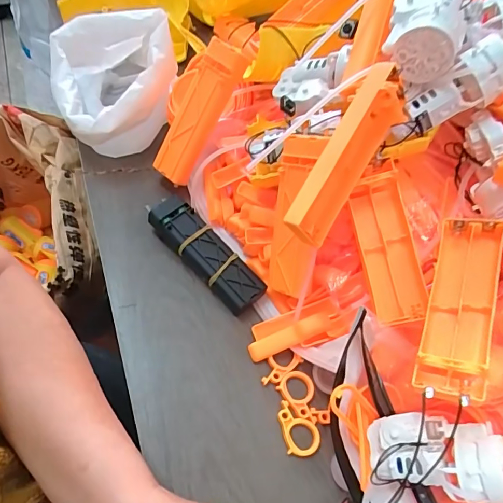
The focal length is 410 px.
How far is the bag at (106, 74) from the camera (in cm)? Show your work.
Edge pixels: (113, 12), (113, 158)
Real span ≈ 13.1 cm
Span in pixels = 158 − 12 = 146 px
Distance from the camera = focal length × real span ÷ span in pixels = 410 × 13.1 ÷ 146 = 36.8 cm
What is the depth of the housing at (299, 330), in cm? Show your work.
Edge pixels: (247, 349), (350, 315)
Real span ≈ 7.9 cm
Span in pixels = √((350 − 247)² + (349 − 315)²) = 108 px
Distance from the camera = focal length × real span ÷ span in pixels = 410 × 7.9 ÷ 108 = 30.0 cm
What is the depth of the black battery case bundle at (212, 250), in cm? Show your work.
Edge pixels: (157, 204), (253, 304)
Real span ≈ 11.0 cm
Span in pixels = √((253 − 157)² + (304 − 204)²) = 139 px
Distance from the camera = focal length × real span ÷ span in pixels = 410 × 11.0 ÷ 139 = 32.4 cm
